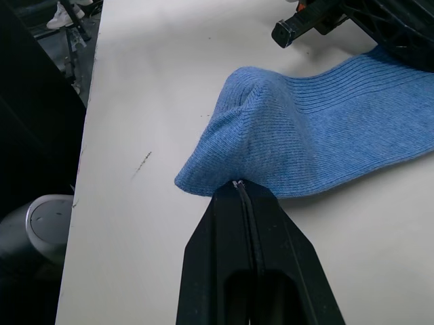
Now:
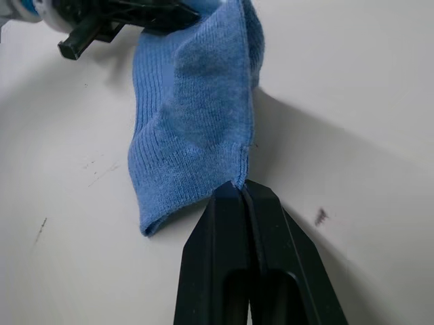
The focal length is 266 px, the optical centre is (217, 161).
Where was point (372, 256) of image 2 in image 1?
out of view
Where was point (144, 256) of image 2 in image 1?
hidden
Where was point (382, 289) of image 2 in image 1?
out of view
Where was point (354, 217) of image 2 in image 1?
out of view
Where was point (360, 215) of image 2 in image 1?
out of view
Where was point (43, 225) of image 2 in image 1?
[145, 157]
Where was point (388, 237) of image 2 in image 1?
out of view
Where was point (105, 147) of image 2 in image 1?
hidden
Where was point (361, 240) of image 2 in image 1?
out of view
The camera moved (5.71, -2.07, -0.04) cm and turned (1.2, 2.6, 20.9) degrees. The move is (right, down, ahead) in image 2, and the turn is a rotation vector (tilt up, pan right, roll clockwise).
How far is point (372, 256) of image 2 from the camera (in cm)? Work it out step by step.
Same point in image 1: out of view, so can't triangulate
Depth ~ 8.5 cm
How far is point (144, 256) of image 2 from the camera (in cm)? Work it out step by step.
Same point in image 1: hidden, so can't triangulate
Depth ~ 11.5 cm
